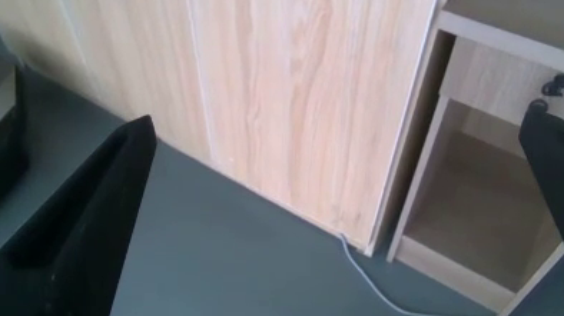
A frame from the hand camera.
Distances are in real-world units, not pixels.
measured distance the spot at (171, 136) to the spot at (6, 117): 359 millimetres
the spot at (171, 136) depth: 1139 millimetres
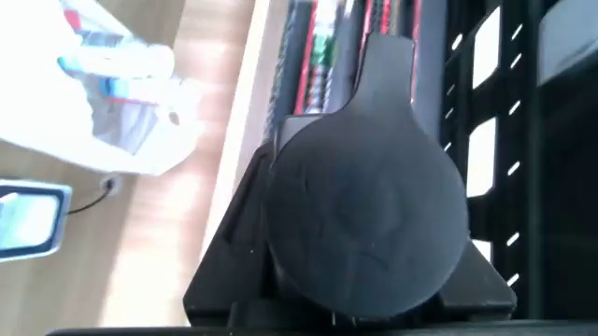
measured distance the spot at (106, 223) to the spot at (145, 257): 98 millimetres
the spot at (106, 223) depth: 580 millimetres
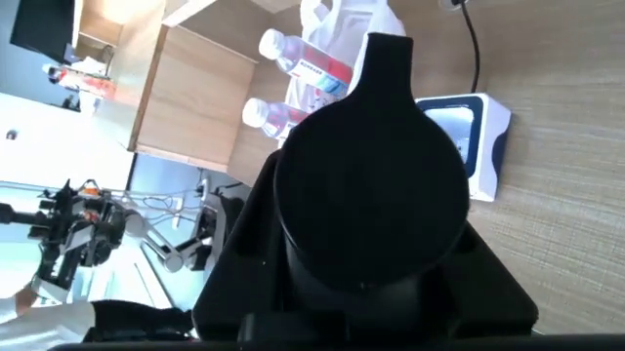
measured distance the spot at (599, 286) to the spot at (1, 153): 6251 millimetres
the spot at (3, 174) depth: 4456 millimetres
